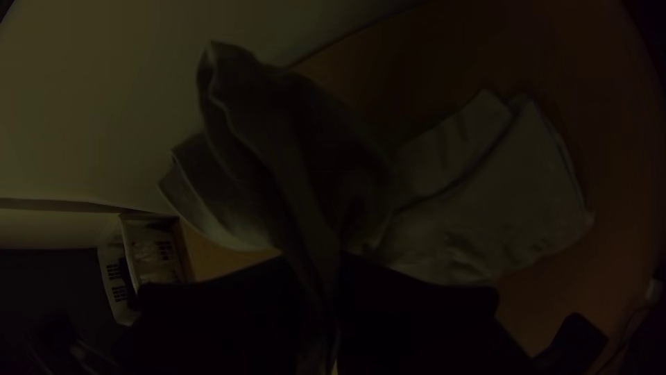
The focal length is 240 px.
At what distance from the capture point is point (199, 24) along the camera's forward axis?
0.747ft

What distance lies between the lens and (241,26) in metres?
0.261

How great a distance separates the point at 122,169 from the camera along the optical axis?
16.89 inches

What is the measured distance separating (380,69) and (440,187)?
189 mm

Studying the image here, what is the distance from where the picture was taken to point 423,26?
0.284 m

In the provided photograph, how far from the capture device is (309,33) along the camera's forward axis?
12.48 inches

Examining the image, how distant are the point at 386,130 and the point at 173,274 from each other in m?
0.902

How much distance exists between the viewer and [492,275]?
223 mm

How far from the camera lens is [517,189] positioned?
21.8 cm

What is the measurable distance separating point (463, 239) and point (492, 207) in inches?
2.10

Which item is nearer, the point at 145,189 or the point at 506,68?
the point at 506,68

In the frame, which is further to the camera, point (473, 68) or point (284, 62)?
point (284, 62)

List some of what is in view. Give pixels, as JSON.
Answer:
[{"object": "t-shirt", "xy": [278, 139]}]

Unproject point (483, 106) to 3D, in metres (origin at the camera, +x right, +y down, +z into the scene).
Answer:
(0.214, -0.108, 0.242)

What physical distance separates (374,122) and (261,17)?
0.216 m

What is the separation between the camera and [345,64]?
0.332 m

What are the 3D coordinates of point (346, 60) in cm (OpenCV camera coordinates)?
(4.4, -20.1, 33.2)
